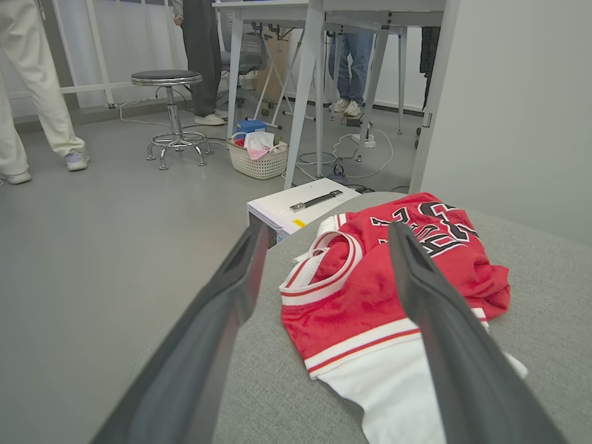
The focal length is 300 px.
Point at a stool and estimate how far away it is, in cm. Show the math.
Pixel: (179, 139)
Endpoints: (165, 70), (176, 150)
Size in the image = sqrt((176 - 165)**2 + (150 - 70)**2) = 81 px
Actual size ~ 40.9 cm
Distance = focal length * actual size / size in the image = 300 * 40.9 / 81 = 151.5 cm
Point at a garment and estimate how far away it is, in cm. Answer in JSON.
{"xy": [12, 31], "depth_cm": 113.4}
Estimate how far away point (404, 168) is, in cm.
171.0
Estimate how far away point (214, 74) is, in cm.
211.9
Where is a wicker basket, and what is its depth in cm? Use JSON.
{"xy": [264, 168], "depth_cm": 142.3}
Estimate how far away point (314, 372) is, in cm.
24.0
